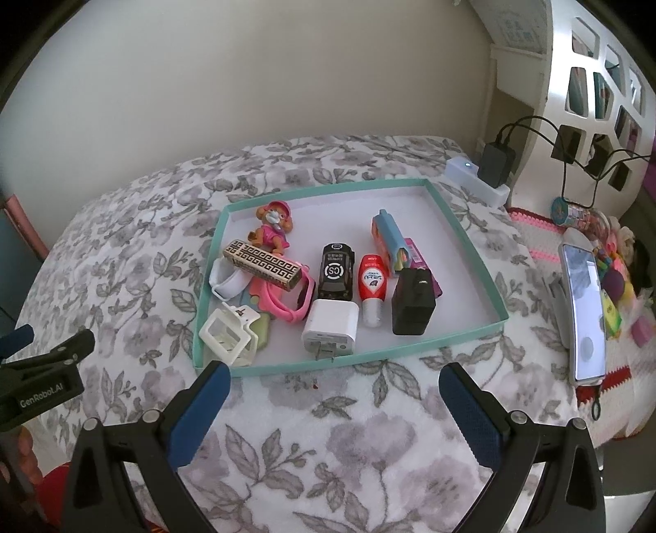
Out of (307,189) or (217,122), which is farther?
(217,122)

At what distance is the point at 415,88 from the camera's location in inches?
16.30

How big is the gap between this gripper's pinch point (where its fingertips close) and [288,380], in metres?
0.10

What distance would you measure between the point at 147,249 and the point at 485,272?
1.584ft

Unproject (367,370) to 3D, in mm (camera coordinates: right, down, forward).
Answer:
(31, 70, 211)

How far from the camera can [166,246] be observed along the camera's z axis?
332mm

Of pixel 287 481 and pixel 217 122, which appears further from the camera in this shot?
pixel 217 122

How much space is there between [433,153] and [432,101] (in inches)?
6.62

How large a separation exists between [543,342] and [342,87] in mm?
593

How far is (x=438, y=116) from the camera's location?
46.0cm

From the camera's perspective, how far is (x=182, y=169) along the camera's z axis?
1.634ft

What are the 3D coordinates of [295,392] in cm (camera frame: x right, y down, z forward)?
(-3.2, 8.9, 20.4)

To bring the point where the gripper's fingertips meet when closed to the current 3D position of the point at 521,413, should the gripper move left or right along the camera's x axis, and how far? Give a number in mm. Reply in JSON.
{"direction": "right", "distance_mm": 63}

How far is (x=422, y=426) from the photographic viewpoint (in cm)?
17.6

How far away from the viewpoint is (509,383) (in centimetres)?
18.5

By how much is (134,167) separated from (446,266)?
865 millimetres

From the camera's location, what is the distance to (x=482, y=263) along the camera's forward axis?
22.9 cm

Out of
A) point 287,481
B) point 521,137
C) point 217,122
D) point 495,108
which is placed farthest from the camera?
point 217,122

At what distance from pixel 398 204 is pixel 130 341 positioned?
1.326ft

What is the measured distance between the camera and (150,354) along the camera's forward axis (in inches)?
9.07

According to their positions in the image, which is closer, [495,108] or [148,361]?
[148,361]

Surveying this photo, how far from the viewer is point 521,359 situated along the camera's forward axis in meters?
0.20

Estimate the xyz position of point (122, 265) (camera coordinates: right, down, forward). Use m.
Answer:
(-0.363, -0.040, 0.323)

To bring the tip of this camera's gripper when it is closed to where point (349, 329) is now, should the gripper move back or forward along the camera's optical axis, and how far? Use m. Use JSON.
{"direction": "forward", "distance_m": 0.062}

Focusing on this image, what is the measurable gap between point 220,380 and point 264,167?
17.37 inches

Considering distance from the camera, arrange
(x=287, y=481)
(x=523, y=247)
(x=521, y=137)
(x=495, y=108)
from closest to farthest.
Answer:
(x=287, y=481), (x=523, y=247), (x=521, y=137), (x=495, y=108)

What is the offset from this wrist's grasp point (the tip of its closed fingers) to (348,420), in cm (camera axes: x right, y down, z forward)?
(1.2, 7.0, 5.8)
